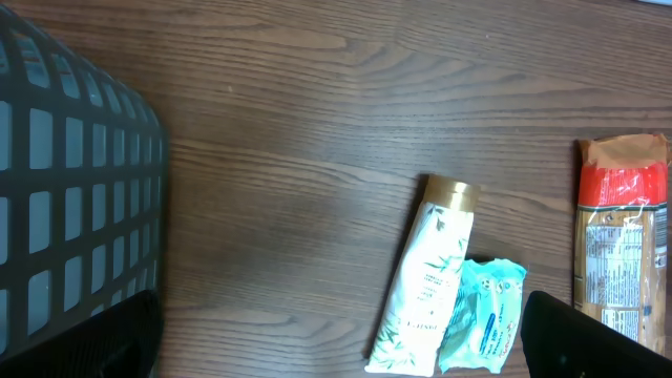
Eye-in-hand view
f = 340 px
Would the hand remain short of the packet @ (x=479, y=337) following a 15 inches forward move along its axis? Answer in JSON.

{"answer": false}

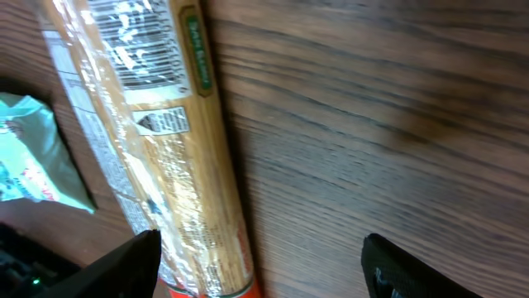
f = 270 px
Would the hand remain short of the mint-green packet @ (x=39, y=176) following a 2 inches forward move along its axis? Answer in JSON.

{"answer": true}

